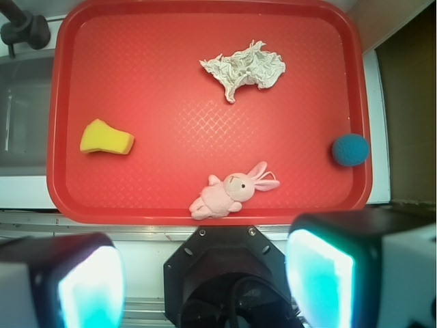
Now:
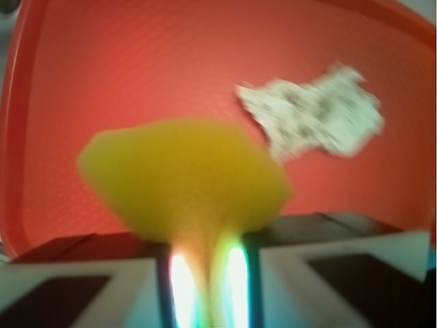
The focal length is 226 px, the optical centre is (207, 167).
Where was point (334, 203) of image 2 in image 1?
[273, 119]
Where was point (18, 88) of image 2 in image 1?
[61, 86]
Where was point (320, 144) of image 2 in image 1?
[252, 82]
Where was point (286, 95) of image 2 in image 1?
[227, 61]
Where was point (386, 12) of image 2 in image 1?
[273, 8]
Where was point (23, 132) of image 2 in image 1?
[65, 114]
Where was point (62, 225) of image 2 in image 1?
[98, 173]
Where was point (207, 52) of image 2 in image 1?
[178, 48]
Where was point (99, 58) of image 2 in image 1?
[114, 61]
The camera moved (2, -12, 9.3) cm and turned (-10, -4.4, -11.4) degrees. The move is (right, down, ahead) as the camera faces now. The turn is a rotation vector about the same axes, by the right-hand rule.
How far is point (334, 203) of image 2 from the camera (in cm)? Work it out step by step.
In image 1: (273, 119)
Lens distortion: small
Without the rotation = (273, 119) rotated by (10, 4.4, 11.4) degrees = (309, 91)
Disparity in y = 91 − 203 = -112 px
Pixels from centre = 91 − 167 = -76 px
Depth = (focal length × move down − pixels from centre × move ahead) ÷ disparity = (226 × (-12) − (-76) × 9.3) ÷ (-112) = (-2712 − (-706.8)) ÷ (-112) = -2005.2 ÷ (-112) = 17.9 cm
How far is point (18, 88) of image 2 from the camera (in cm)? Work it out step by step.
In image 1: (61, 86)
Lens distortion: too large to triangulate
Depth by eye ≈ 17.5 cm
